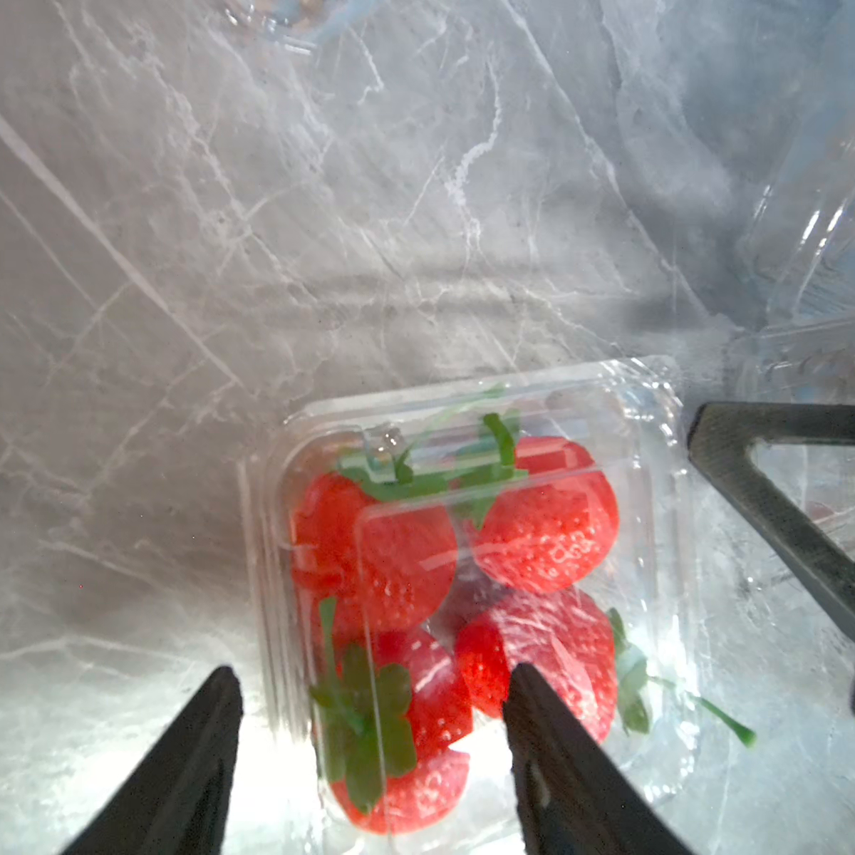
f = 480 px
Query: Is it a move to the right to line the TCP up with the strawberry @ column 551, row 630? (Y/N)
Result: Y
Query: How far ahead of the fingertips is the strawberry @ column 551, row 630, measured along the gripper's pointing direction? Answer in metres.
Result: about 0.018 m
